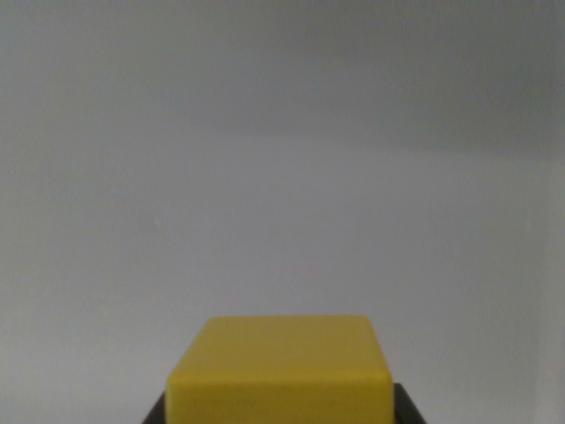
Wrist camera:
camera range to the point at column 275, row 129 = 33cm
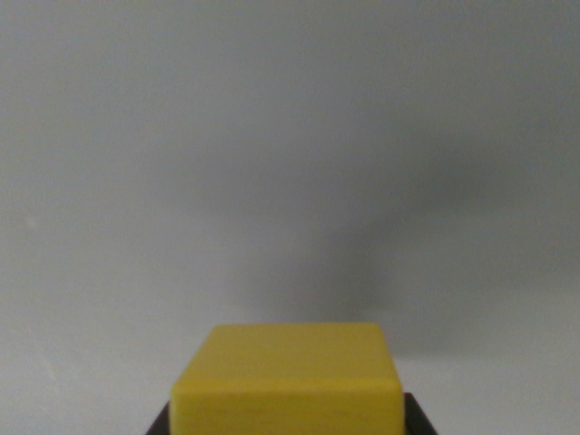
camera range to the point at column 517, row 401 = 19cm
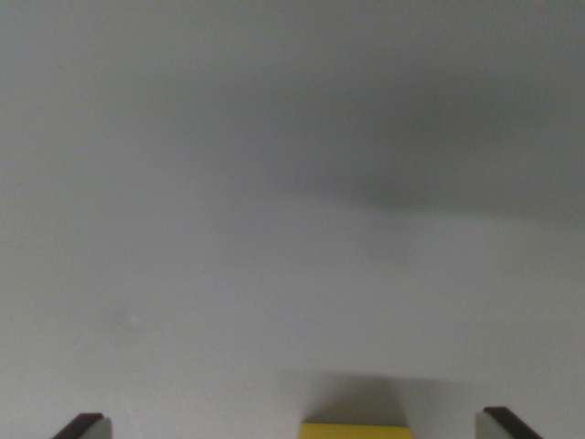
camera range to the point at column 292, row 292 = 23cm
